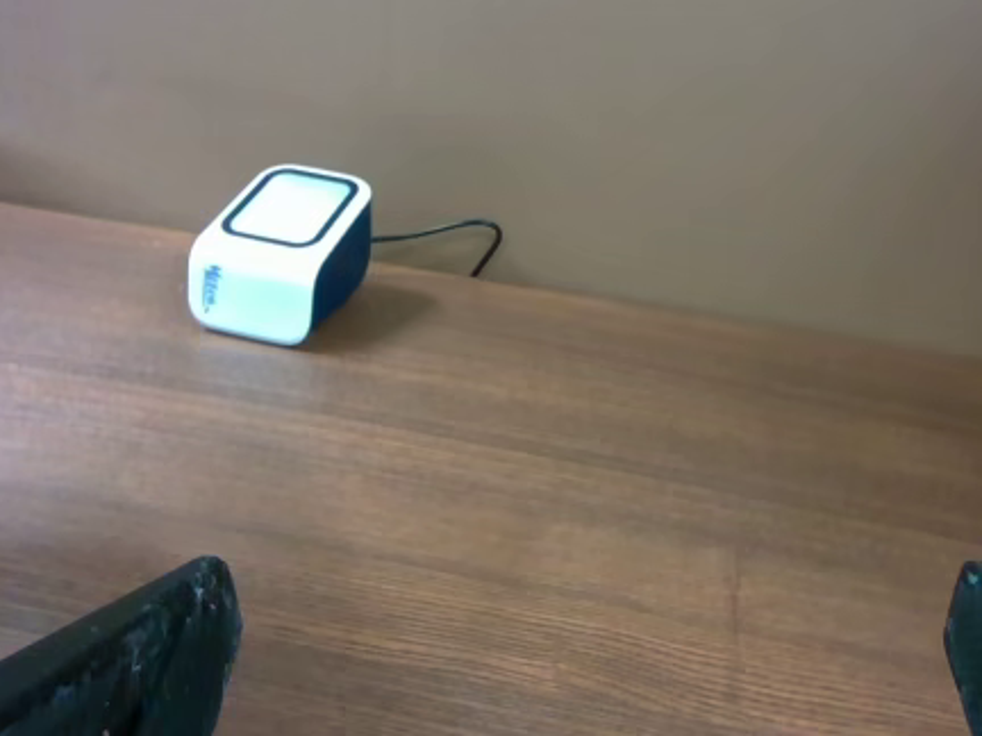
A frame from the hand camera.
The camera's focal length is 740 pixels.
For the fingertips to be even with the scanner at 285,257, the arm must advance thirty-eight centimetres.
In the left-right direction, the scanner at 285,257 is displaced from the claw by twenty centimetres to the left.
